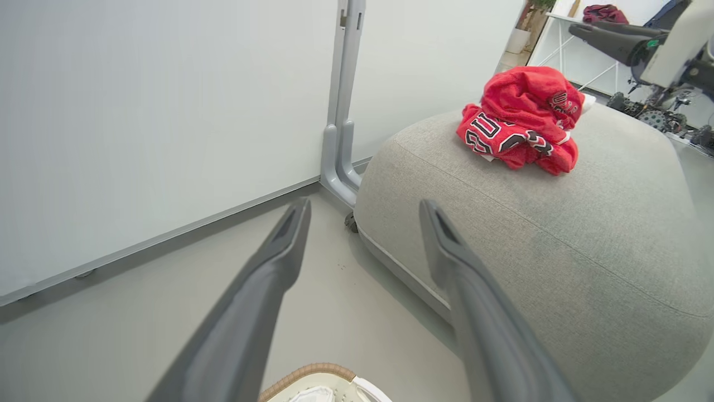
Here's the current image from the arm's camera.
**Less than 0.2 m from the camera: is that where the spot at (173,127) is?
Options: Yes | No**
No

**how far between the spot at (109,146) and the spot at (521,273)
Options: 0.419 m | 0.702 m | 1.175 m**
0.702 m

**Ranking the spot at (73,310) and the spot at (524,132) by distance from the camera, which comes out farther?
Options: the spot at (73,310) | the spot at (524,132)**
the spot at (73,310)

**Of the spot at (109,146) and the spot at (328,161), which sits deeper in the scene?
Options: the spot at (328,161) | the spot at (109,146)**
the spot at (328,161)

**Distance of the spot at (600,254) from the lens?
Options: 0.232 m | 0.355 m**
0.355 m

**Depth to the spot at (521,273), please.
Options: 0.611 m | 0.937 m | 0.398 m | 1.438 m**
0.398 m

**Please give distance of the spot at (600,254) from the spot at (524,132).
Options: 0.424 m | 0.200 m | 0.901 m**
0.200 m

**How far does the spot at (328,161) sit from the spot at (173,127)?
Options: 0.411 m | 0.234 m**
0.411 m

